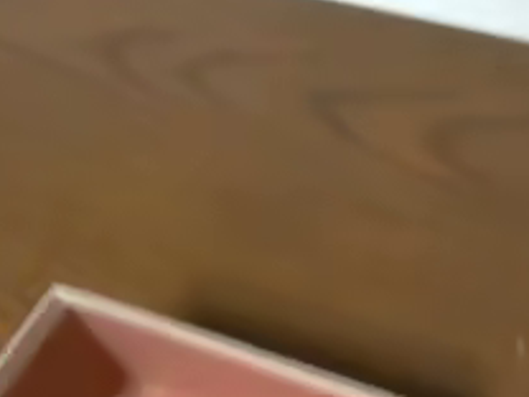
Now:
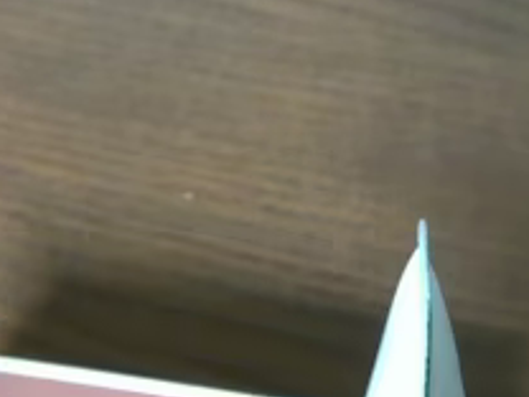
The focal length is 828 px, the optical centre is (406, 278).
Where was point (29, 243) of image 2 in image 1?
[191, 293]
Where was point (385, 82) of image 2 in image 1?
[424, 236]
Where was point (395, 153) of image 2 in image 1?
[418, 279]
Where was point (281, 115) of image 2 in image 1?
[355, 246]
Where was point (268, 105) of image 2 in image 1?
[349, 238]
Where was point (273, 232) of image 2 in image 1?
[330, 312]
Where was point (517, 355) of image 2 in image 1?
out of view
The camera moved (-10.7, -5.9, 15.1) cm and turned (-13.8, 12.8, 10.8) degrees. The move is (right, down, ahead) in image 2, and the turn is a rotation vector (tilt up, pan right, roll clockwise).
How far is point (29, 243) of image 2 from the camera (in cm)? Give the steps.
Same point in image 1: (191, 293)
Lens distortion: small
With the camera's turn undone = (191, 293) rotated by (13.8, -12.8, -10.8) degrees = (-41, 147)
Disparity in y = 147 - 243 = -96 px
Pixels from centre = 147 - 278 = -131 px
Depth = (focal length · move down - pixels from centre · move ahead) / disparity = (828 · (-5.9) - (-131) · 15.1) / (-96) = (-4885.2 - (-1978.1)) / (-96) = -2907.1 / (-96) = 30.3 cm
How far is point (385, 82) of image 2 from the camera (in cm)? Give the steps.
Same point in image 1: (424, 236)
Lens distortion: small
With the camera's turn undone = (424, 236) rotated by (13.8, -12.8, -10.8) degrees = (205, 42)
Disparity in x = 205 - 385 = -180 px
Pixels from centre = 205 - 406 = -201 px
Depth = (focal length · move right - pixels from centre · move ahead) / disparity = (828 · (-10.7) - (-201) · 15.1) / (-180) = (-8859.6 - (-3035.1)) / (-180) = -5824.5 / (-180) = 32.4 cm
